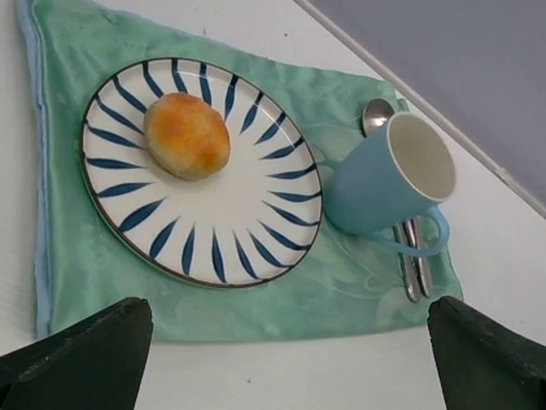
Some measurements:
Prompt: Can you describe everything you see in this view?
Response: A round bread roll sits on a white plate with blue stripes around its rim, and a light blue mug is to the right of the plate. Metal utensils lie partly hidden by the mug, and everything is on a green cloth over a white surface. The dark tips of my gripper show at the bottom left and right.

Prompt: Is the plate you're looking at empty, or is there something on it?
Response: The plate is not empty, as it has one bread roll on it.

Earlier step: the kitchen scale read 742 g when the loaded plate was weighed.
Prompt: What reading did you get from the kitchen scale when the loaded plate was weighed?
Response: The kitchen scale read 742 g.

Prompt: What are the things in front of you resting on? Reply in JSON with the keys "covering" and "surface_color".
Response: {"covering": "green cloth", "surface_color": "white"}

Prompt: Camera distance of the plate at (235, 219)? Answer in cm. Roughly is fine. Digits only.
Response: 40

